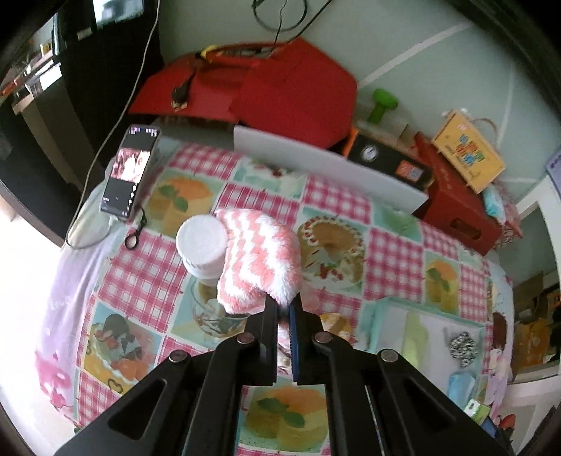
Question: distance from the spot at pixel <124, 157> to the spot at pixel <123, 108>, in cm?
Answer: 21.5 cm

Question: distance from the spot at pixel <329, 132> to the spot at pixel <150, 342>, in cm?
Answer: 41.4 cm

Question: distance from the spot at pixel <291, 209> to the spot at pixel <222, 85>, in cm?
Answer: 31.2 cm

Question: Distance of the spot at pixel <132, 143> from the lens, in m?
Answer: 0.277 m

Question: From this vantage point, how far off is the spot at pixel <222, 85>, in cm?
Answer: 35.4 cm

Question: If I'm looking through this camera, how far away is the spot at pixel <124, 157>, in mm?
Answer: 274 mm

